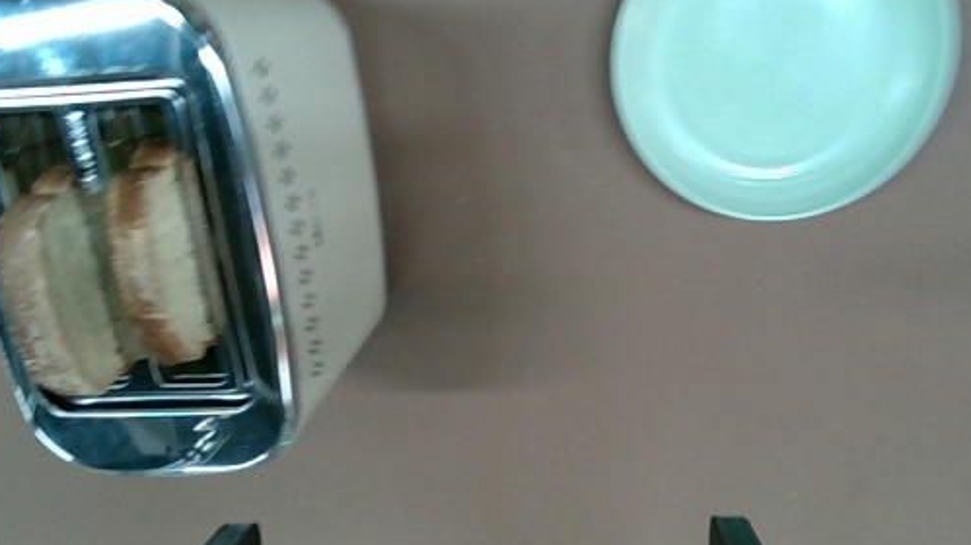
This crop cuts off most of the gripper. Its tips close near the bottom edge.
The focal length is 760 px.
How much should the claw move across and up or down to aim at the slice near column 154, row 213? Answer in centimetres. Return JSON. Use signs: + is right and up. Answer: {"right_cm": -15.4, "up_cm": 6.5}
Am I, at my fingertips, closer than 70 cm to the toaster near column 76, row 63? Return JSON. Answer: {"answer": true}
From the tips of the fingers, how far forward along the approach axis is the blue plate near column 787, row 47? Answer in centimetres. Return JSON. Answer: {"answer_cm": 31.9}
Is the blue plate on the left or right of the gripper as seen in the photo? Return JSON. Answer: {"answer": "right"}
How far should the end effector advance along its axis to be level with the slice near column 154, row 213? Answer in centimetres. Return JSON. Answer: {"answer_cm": 16.1}
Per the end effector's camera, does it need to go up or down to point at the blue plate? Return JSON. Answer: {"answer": "up"}
